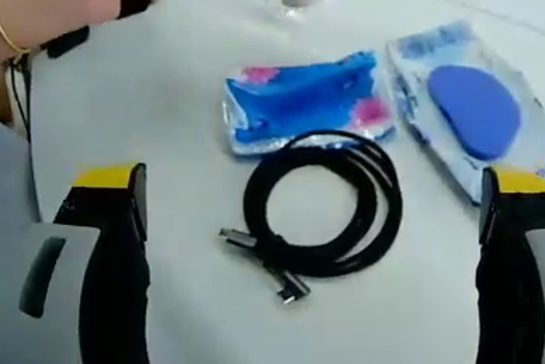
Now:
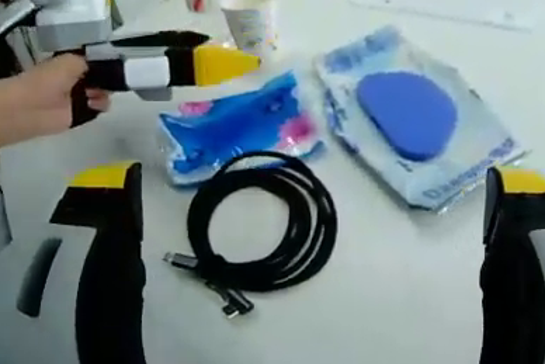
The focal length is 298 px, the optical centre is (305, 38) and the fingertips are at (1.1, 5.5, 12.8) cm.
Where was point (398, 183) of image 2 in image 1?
[464, 179]
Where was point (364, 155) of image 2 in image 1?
[434, 146]
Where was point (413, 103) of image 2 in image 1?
[481, 101]
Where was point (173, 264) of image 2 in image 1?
[229, 242]
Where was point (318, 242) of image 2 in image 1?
[381, 230]
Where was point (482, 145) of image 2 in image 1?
[541, 154]
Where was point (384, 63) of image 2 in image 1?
[455, 57]
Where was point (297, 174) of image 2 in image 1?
[365, 158]
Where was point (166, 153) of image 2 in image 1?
[228, 119]
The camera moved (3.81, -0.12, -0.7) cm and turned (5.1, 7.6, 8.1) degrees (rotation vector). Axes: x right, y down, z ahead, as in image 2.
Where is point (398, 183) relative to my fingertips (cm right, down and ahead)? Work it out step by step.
Same point in image 1: (464, 179)
Lens distortion: too large to triangulate
Depth ≈ 18.3 cm
Right of the camera ≈ 6.4 cm
Down from the camera ≈ 10.1 cm
From the fingertips = (right, down, depth) − fingertips = (6.4, 10.1, 18.3) − (1.1, 5.5, 12.8) = (5.3, 4.6, 5.5) cm
Between the fingers? no
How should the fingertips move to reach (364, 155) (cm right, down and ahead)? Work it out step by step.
Same point in image 1: (434, 146)
Lens distortion: too large to triangulate
Depth ≈ 21.2 cm
Right of the camera ≈ 4.5 cm
Down from the camera ≈ 8.9 cm
From the fingertips = (right, down, depth) − fingertips = (4.5, 8.9, 21.2) − (1.1, 5.5, 12.8) = (3.4, 3.4, 8.4) cm
Between the fingers? no
